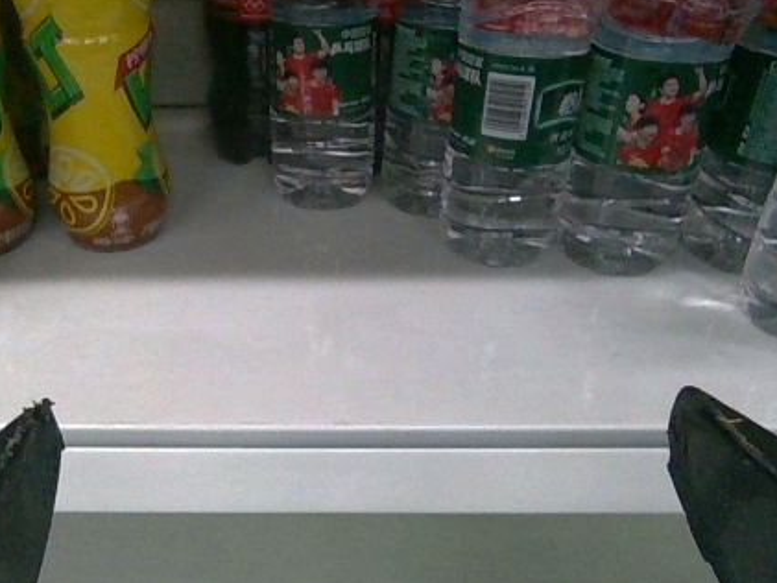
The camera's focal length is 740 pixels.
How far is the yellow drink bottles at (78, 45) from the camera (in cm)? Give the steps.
Physical span: about 6.3 cm
Opposite edges: (27, 54), (154, 33)
Apparent span = sqrt((154 - 27)^2 + (54 - 33)^2) = 129 px
Distance = focal length * physical span / apparent span = 740 * 6.3 / 129 = 36.1 cm
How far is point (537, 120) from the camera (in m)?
0.360
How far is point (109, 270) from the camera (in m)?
0.407
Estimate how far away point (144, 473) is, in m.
0.301
